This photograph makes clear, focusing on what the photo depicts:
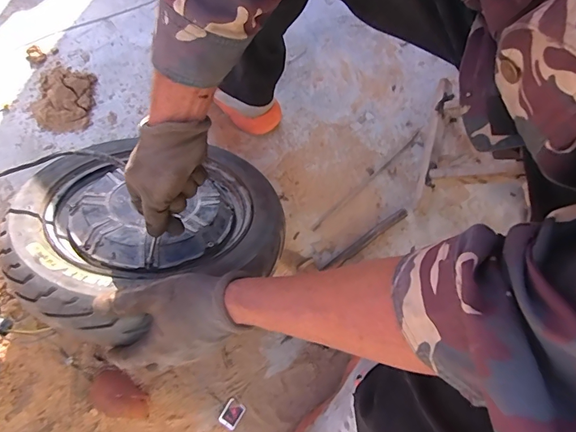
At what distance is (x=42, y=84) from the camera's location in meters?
0.756

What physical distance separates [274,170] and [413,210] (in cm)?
26.1

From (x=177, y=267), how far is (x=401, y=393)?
0.291 m

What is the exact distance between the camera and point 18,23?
2.726 ft

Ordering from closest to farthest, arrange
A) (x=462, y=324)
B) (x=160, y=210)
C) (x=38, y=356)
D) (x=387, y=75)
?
(x=462, y=324) < (x=160, y=210) < (x=38, y=356) < (x=387, y=75)

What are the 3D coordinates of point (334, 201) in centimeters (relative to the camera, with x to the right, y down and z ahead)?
(8.4, -2.9, 72.5)

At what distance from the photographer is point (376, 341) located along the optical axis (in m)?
0.301

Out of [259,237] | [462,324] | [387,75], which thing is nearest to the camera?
[462,324]

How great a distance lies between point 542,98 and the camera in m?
0.212

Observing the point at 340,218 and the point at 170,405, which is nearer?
the point at 170,405

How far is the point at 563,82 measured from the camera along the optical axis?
194 millimetres

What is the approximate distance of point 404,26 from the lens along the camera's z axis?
44.5cm

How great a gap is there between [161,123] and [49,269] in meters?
0.209

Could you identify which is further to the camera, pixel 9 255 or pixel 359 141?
pixel 359 141

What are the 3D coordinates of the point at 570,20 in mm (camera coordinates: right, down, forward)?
(113, -79, 158)

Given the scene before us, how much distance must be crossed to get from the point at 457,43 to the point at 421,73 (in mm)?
446

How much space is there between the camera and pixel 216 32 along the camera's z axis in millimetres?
323

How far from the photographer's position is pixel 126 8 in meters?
0.851

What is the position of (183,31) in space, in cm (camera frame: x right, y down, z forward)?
(-8.7, -15.4, 32.0)

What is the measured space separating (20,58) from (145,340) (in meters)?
0.718

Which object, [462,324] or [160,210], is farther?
[160,210]

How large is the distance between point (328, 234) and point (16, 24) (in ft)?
2.656

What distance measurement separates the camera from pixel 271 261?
509mm
